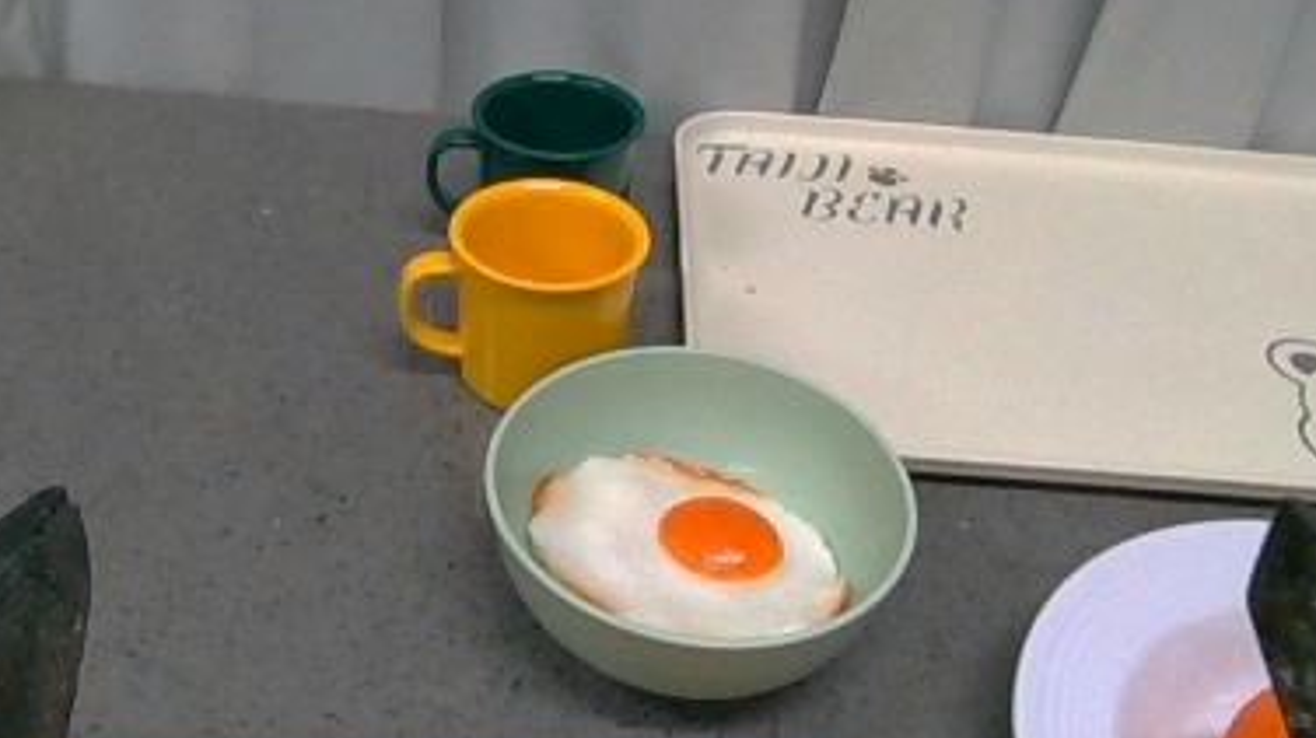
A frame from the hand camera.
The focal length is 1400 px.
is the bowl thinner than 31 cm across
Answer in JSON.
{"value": true}
